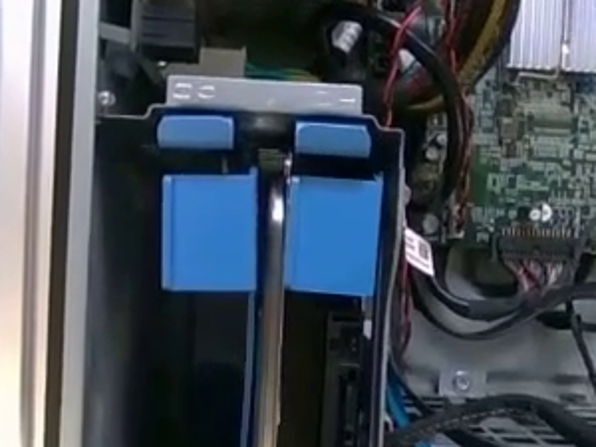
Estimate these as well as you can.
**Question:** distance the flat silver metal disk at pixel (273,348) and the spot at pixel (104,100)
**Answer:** Around 3 inches.

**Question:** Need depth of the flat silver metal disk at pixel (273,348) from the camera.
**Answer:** Estimated at 7 inches.

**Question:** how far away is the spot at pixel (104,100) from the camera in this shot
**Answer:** 7 inches.

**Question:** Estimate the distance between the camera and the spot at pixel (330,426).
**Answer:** Maybe 7 inches.

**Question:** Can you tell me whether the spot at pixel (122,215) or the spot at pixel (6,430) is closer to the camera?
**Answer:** The spot at pixel (122,215) sits closer.

